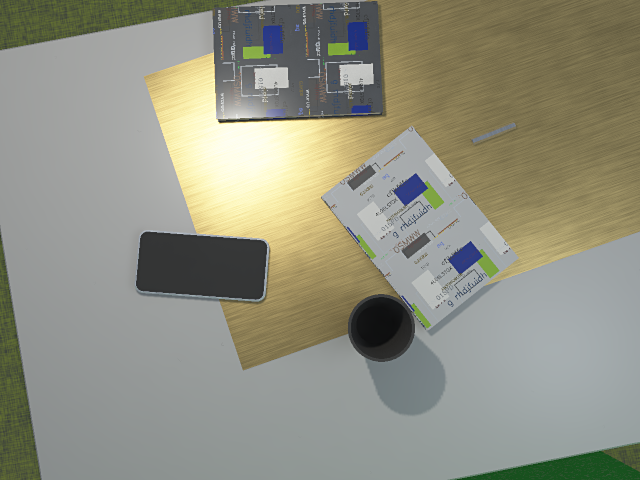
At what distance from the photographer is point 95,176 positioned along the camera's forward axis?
906 millimetres

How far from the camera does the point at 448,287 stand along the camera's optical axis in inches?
34.81

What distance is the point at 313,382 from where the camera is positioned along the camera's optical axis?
2.919ft

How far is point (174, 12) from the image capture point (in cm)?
188.9

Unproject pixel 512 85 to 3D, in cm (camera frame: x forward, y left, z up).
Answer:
(91.4, -21.9, 17.6)

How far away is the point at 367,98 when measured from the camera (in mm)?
898

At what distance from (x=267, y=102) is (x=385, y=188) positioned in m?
0.163

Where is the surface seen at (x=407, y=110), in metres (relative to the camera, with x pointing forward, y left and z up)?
(0.912, -0.099, 0.147)

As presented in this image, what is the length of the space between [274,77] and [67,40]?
0.242 meters

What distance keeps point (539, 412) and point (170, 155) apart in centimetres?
50.1

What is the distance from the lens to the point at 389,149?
2.938 ft

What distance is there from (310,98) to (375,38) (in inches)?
3.94

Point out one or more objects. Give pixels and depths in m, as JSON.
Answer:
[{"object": "book", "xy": [419, 228], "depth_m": 0.889}]

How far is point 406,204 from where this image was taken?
891 millimetres

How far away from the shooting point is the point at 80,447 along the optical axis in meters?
0.884
